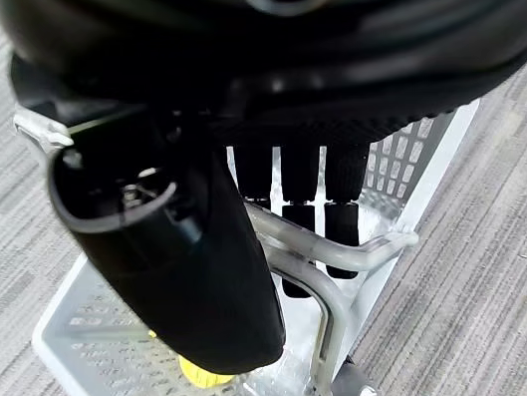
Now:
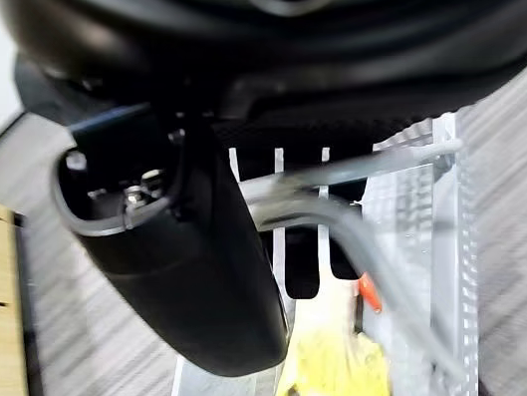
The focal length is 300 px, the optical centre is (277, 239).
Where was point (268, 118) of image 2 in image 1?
on the gripper
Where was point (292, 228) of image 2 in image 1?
moved
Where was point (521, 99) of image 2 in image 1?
hidden
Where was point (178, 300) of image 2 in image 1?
on the gripper
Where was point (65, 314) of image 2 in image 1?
out of view
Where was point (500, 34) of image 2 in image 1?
on the gripper
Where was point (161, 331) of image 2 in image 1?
on the gripper
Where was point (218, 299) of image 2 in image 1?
on the gripper
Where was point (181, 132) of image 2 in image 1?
on the gripper
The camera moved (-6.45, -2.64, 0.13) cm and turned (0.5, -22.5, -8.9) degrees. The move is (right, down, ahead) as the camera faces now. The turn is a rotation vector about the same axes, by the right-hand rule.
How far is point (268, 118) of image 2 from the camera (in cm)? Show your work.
In image 1: it moves with the camera, so can't triangulate
Depth by eye: about 5.5 cm
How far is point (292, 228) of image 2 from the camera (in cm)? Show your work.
In image 1: it moved, so can't triangulate
Depth by eye: about 11.3 cm
